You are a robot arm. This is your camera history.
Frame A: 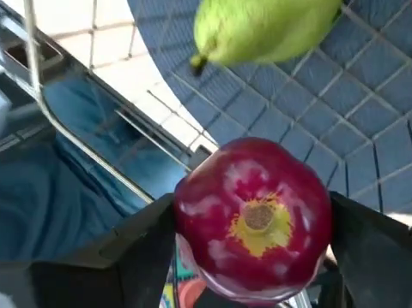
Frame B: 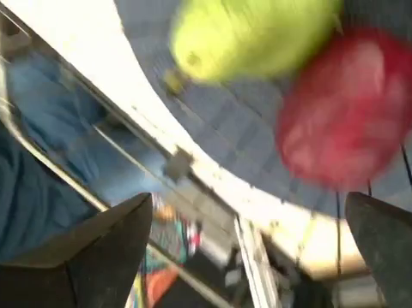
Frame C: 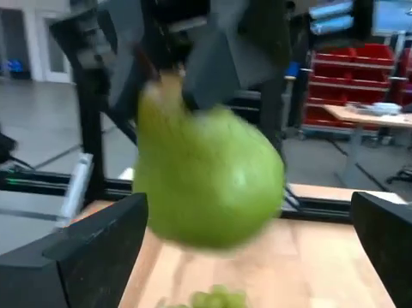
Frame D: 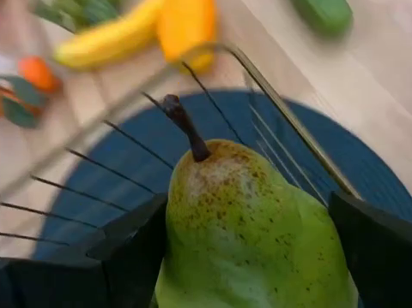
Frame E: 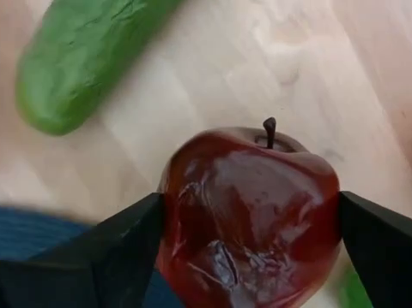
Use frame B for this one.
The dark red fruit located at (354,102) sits 12.0 centimetres from the camera.
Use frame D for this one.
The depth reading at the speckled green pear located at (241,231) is 7.5 centimetres.
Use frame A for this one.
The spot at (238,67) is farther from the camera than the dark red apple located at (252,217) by 13.9 centimetres.
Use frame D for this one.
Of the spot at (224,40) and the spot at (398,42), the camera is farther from the spot at (224,40).
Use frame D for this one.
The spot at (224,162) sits 8.2 centimetres from the camera.
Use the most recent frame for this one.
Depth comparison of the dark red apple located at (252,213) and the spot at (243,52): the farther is the spot at (243,52).
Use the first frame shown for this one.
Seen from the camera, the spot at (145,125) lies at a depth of 34.2 centimetres.
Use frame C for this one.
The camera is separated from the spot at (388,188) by 271.0 centimetres.
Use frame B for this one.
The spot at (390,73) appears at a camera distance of 11.1 centimetres.
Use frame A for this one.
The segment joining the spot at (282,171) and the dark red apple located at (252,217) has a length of 1.7 centimetres.
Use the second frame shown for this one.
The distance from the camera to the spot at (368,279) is 25.2 centimetres.
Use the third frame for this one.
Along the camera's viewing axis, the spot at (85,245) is 6.8 centimetres out.
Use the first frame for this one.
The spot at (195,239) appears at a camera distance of 8.8 centimetres.
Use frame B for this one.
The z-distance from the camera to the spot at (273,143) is 22.3 centimetres.
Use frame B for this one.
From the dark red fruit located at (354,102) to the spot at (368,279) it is 21.3 centimetres.
